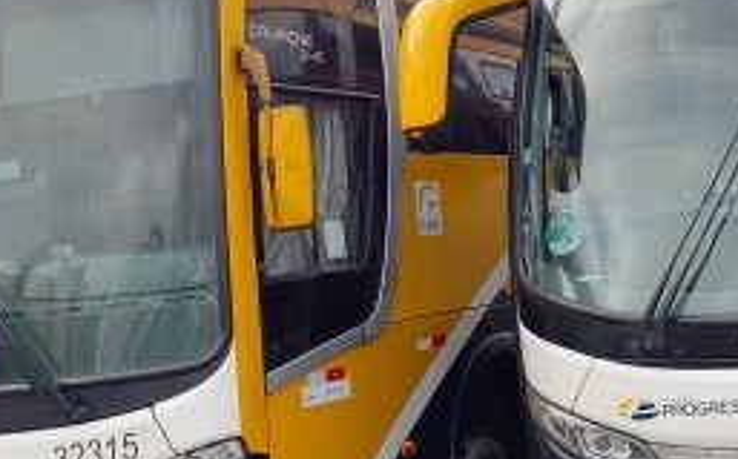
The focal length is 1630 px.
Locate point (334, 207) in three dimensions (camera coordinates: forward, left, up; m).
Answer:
(6.66, 0.14, 0.09)

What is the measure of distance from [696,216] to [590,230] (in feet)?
1.45

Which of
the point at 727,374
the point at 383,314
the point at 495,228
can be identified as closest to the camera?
the point at 727,374

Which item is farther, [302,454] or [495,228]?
[495,228]

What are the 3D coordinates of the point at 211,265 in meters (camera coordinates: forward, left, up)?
(5.84, 0.56, -0.13)

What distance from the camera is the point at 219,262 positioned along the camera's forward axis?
5.84m

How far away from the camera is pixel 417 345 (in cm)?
716

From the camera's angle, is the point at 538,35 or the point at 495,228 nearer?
the point at 538,35

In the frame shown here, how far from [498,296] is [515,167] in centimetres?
181

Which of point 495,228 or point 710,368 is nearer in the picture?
point 710,368

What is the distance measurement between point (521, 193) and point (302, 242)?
86 cm

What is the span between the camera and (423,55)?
610 cm

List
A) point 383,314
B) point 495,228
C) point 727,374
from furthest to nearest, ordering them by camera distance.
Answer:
point 495,228
point 383,314
point 727,374

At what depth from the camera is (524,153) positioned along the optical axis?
6.27 meters

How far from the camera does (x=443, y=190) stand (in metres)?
7.60

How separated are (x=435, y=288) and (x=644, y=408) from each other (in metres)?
1.94

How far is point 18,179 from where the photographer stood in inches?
237

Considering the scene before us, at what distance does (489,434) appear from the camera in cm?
788

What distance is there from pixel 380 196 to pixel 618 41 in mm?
1392

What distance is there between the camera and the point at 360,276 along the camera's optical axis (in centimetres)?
676

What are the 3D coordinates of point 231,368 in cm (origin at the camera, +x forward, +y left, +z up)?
(580, 48, -49)

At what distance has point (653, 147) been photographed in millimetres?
5842

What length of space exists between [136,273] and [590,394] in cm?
168
